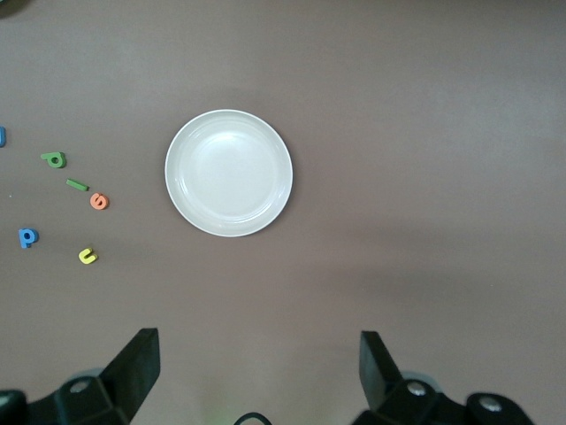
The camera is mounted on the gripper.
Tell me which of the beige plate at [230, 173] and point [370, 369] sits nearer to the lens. point [370, 369]
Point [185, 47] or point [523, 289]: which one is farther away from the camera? point [523, 289]
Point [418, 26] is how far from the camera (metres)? 0.512 m
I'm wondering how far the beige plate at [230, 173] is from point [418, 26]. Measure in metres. 0.365 m
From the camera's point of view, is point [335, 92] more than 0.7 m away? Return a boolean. false
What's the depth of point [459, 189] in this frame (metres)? 0.567 m
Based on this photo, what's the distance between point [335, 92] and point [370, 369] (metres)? 0.475 m
